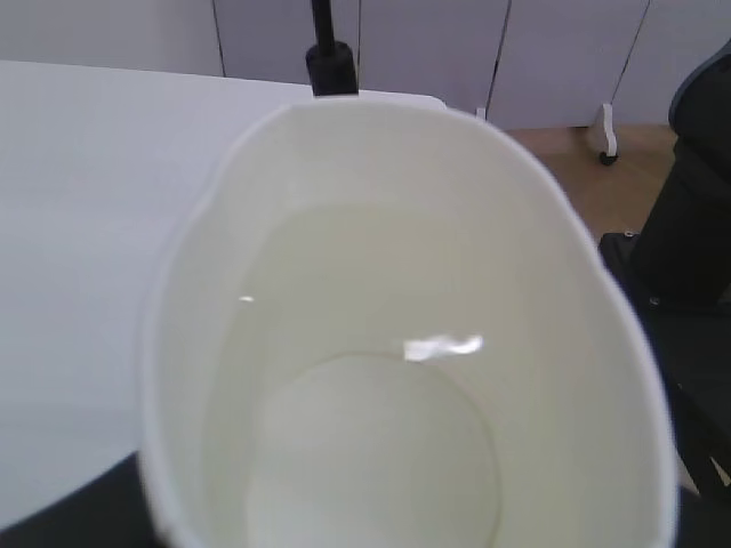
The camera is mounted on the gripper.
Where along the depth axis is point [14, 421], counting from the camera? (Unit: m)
0.35
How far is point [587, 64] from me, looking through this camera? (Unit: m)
1.90
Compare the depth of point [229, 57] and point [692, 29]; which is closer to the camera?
point [229, 57]
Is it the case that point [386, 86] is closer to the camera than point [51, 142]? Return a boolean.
False
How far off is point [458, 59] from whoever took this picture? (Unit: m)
1.78
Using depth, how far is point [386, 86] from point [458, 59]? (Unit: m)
0.24
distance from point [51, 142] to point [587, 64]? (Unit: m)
1.78
